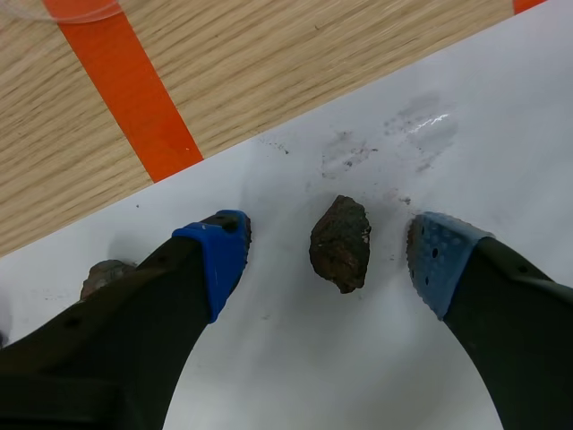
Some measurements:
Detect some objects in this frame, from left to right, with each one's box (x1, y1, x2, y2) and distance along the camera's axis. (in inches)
1. white paper sheet: [0, 0, 573, 430]; 4.1 in
2. orange tape strip: [44, 0, 203, 182]; 4.1 in
3. dark brown rock: [81, 260, 135, 300]; 4.8 in
4. dark brown rock: [310, 195, 371, 294]; 4.0 in

